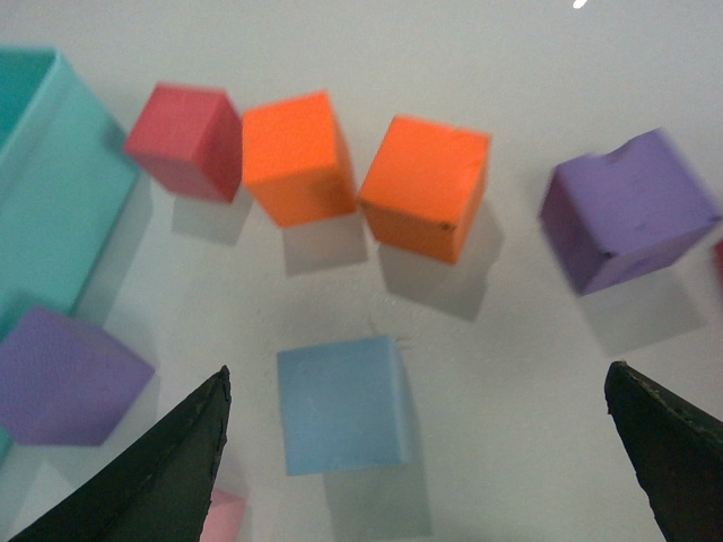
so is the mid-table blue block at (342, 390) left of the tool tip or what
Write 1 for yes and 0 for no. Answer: 1
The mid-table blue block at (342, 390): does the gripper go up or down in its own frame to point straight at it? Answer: down
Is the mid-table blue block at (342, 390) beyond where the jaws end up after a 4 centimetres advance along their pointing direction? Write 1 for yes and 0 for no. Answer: 1
